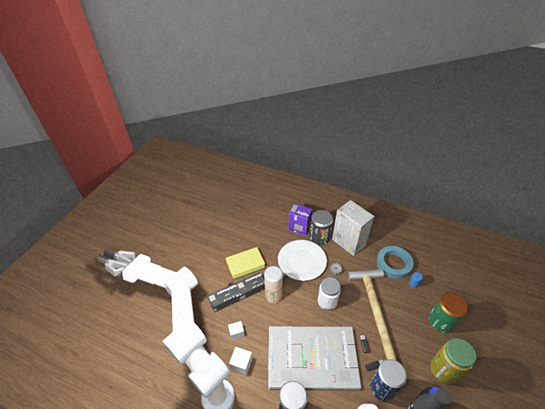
- What depth does the camera see the box located at column 352, row 227 at? Roughly is fine.
- 117 centimeters.
- Which has the larger distance to the camera, point column 297, row 266 or the can located at column 273, row 284?
- Point column 297, row 266.
- dist the jar located at column 329, row 293 to the can located at column 273, row 284? Roughly is fine.
- 16 centimeters.
- How far is the box located at column 352, row 227 from point column 304, row 258? Roughly is fine.
- 20 centimeters.
- Camera distance of point column 304, row 258? Roughly is fine.
- 124 centimeters.
- Given 200 centimeters, is point column 310, row 368 nearer the camera than that?
- Yes.
- Distance between point column 310, row 368 and point column 297, row 266 please
Roughly is fine.
- 33 centimeters.
- How much farther than point column 351, row 369 is point column 538, row 301 from the camera? Roughly is fine.
- 15 centimeters.
